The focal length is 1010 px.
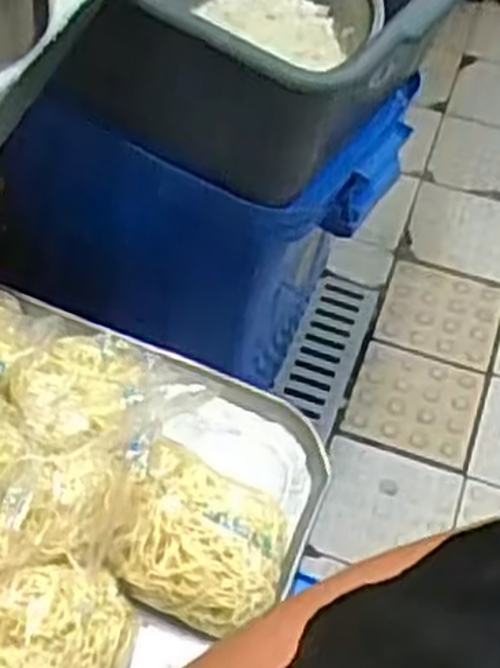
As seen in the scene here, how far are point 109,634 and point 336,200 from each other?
566mm

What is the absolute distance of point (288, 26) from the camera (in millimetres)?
1092

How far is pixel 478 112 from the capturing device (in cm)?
203.2

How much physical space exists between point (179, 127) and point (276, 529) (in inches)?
18.57

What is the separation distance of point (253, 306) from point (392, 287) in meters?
0.306

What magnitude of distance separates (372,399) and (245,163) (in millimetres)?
660

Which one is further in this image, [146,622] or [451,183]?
[451,183]

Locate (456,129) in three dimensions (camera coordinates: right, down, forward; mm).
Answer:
(385, -385, 1972)

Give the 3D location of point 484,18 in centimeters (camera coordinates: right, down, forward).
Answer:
(47.6, -64.9, 216.8)

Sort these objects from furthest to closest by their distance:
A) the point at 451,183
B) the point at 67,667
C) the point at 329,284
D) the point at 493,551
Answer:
the point at 451,183 → the point at 329,284 → the point at 67,667 → the point at 493,551

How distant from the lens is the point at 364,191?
1109 millimetres

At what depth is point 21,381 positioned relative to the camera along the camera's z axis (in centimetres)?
71.2

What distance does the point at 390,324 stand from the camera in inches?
67.28

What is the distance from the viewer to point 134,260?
1.501m

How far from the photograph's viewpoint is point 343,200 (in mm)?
1083

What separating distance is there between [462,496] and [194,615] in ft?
2.878

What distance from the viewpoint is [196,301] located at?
5.190 ft

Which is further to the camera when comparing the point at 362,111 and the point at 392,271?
the point at 392,271

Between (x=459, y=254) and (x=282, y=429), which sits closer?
(x=282, y=429)

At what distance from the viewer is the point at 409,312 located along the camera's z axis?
172.6 centimetres

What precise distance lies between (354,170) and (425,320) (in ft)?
2.311

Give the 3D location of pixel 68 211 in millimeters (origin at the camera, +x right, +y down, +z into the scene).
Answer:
(-252, -171, 1387)

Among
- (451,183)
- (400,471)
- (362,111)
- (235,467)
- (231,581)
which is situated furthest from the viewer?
(451,183)
